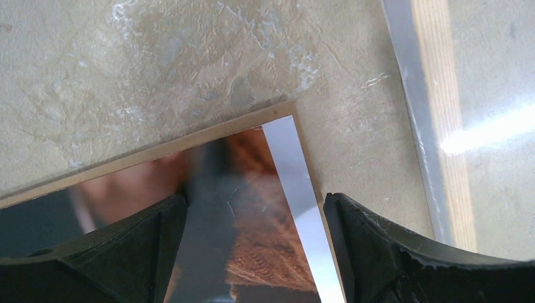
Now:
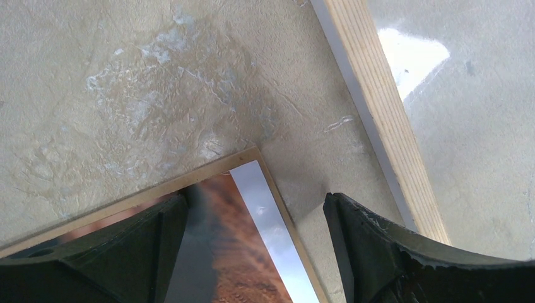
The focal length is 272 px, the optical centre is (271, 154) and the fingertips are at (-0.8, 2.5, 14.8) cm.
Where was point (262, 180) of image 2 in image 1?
[295, 137]
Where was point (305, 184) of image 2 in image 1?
[335, 142]
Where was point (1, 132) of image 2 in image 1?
[7, 63]
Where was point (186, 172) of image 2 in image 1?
[214, 123]
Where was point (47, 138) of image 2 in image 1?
[61, 74]
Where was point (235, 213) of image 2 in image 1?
[262, 171]
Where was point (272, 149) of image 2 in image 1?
[307, 102]
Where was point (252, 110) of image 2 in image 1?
[292, 58]
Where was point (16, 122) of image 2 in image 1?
[25, 52]
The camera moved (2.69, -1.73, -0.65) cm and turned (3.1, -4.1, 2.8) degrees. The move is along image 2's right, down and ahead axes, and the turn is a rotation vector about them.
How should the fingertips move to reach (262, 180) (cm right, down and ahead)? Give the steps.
Match in image 1: (295, 137)
Lens distortion: small
With the camera's turn undone = (295, 137) rotated by (-3.1, 4.1, -2.8) degrees = (314, 150)
Disparity in x = 314 - 262 = 52 px
Pixels from centre = 314 - 271 = 43 px
Depth = (focal length * move right - pixels from centre * move ahead) / disparity = (272 * 2.69 - 43 * (-0.65)) / 52 = (731.68 - (-27.95)) / 52 = 759.63 / 52 = 14.6 cm
Right of the camera = (x - centre x) * depth / focal length = (262 - 271) * 14.6 / 272 = -0.5 cm
Down from the camera = (y - centre y) * depth / focal length = (180 - 154) * 14.6 / 272 = 1.4 cm
From the fingertips = (right, down, depth) - fingertips = (-0.5, 1.4, 14.6) - (-0.8, 2.5, 14.8) = (0.3, -1.1, -0.2) cm
Between the fingers? maybe
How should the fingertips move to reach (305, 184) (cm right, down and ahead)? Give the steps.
Match in image 1: (335, 142)
Lens distortion: small
With the camera's turn undone = (335, 142) rotated by (-3.1, 4.1, -2.8) degrees = (356, 153)
Disparity in x = 356 - 305 = 51 px
Pixels from centre = 356 - 271 = 85 px
Depth = (focal length * move right - pixels from centre * move ahead) / disparity = (272 * 2.69 - 85 * (-0.65)) / 51 = (731.68 - (-55.25)) / 51 = 786.93 / 51 = 15.4 cm
Right of the camera = (x - centre x) * depth / focal length = (305 - 271) * 15.4 / 272 = 1.9 cm
Down from the camera = (y - centre y) * depth / focal length = (184 - 154) * 15.4 / 272 = 1.7 cm
From the fingertips = (right, down, depth) - fingertips = (1.9, 1.7, 15.4) - (-0.8, 2.5, 14.8) = (2.7, -0.8, 0.6) cm
Between the fingers? maybe
